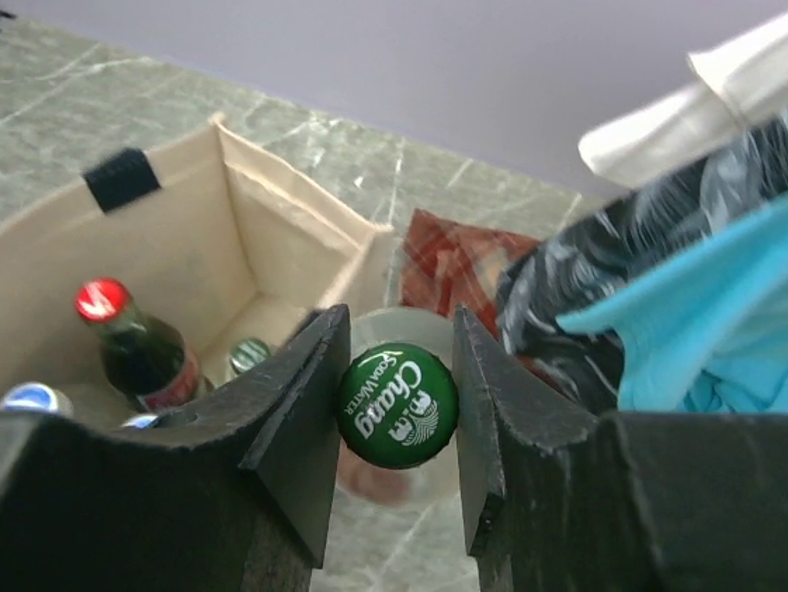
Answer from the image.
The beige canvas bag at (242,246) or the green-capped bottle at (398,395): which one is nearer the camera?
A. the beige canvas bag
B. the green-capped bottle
B. the green-capped bottle
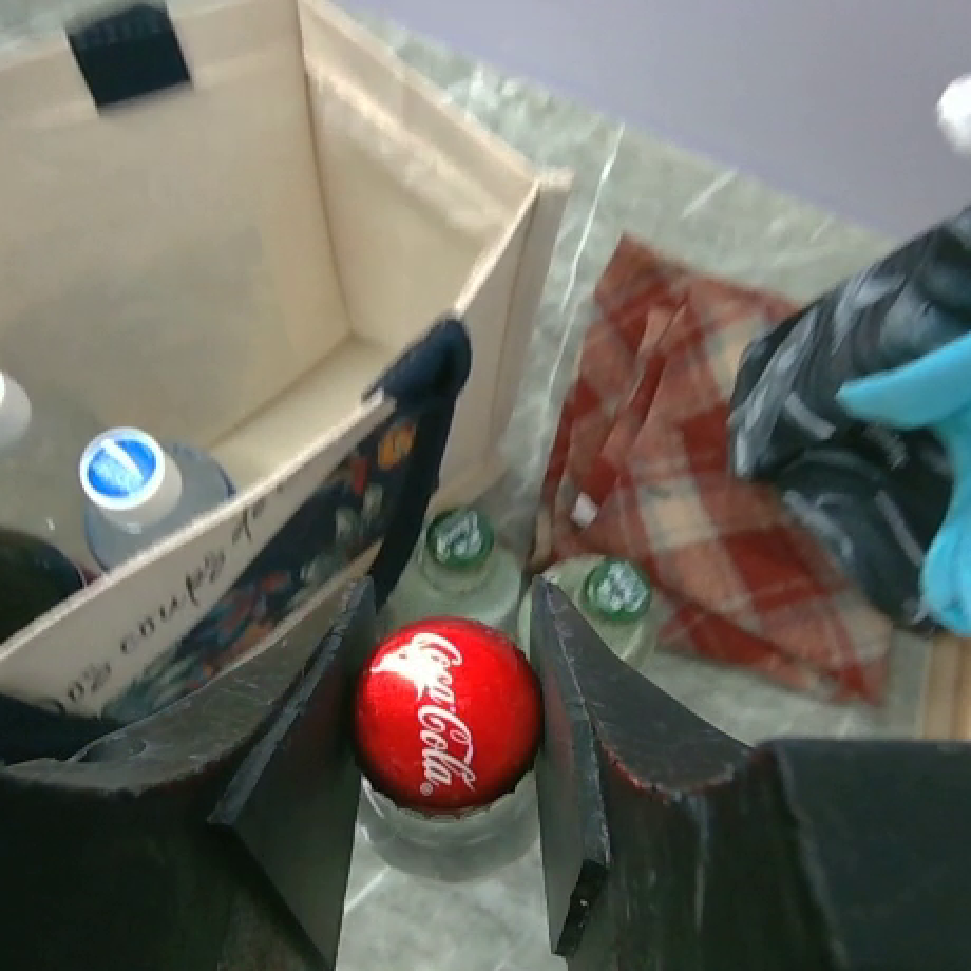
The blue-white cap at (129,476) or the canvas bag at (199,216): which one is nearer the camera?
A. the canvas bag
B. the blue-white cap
B. the blue-white cap
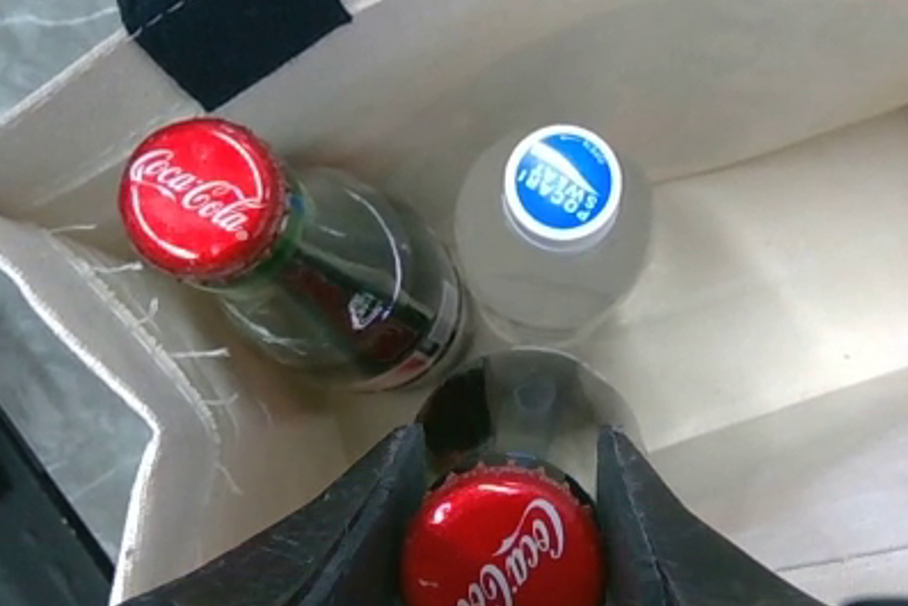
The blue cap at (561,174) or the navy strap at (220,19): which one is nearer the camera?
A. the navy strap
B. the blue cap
A. the navy strap
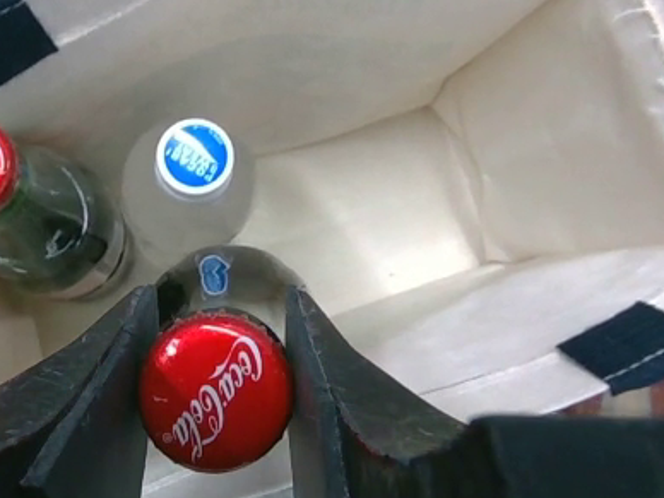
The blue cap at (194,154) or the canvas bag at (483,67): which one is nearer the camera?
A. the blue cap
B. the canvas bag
A. the blue cap
